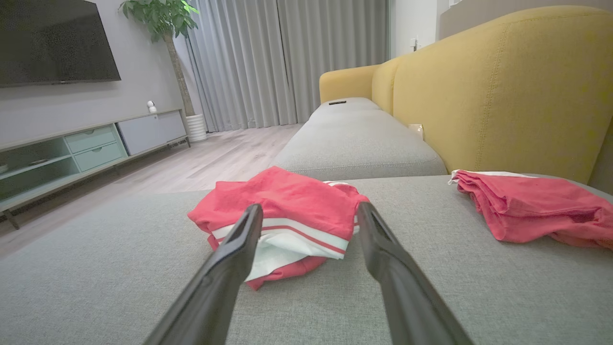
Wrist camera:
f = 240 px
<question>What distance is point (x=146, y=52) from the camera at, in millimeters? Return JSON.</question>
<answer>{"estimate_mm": 2893}</answer>
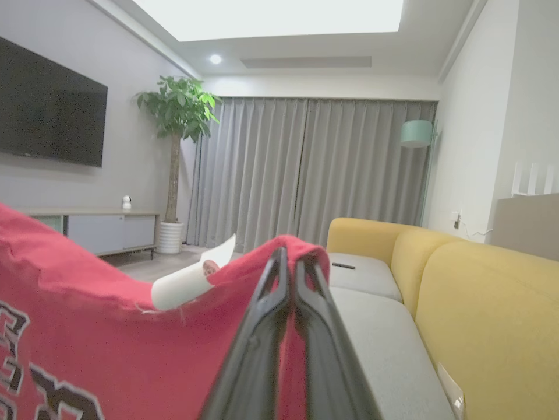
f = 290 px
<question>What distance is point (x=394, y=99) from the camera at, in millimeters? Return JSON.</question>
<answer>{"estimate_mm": 3430}</answer>
